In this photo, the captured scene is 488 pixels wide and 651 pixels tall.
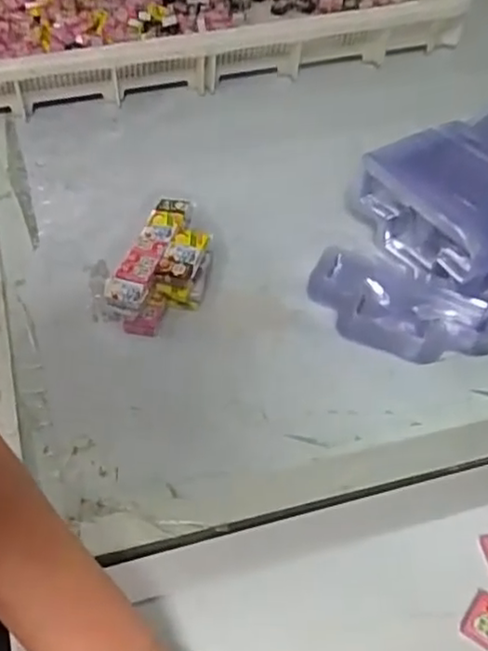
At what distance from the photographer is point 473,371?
48.6 centimetres

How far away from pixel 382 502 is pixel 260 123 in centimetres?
43.0

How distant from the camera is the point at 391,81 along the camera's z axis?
0.811 metres

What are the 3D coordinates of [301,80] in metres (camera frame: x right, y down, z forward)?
(0.065, -0.285, 0.791)

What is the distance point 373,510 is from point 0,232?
0.392 m

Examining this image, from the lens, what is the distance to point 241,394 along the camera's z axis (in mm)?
464

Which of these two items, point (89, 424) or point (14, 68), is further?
point (14, 68)

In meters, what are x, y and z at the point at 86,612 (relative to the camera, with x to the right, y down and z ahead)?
(-0.073, 0.134, 0.293)

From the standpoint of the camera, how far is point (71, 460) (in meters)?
0.419

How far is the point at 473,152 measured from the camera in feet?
1.785

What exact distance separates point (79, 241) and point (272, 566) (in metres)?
0.334

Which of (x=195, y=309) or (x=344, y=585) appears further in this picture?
(x=195, y=309)

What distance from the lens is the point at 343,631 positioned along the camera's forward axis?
13.91 inches

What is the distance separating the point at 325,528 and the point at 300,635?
0.067m

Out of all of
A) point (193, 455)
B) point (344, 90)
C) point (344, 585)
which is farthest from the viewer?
point (344, 90)

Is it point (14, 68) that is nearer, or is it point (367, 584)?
point (367, 584)

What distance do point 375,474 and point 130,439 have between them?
0.534 ft

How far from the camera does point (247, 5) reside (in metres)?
0.813

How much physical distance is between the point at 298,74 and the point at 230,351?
1.421 ft

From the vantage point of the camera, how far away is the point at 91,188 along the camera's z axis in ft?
2.060

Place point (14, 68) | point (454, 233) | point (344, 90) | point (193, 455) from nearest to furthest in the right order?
point (193, 455) → point (454, 233) → point (14, 68) → point (344, 90)

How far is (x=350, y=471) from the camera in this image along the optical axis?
0.428 meters

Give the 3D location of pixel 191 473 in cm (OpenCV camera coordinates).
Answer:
(-3.5, 9.7, 42.0)
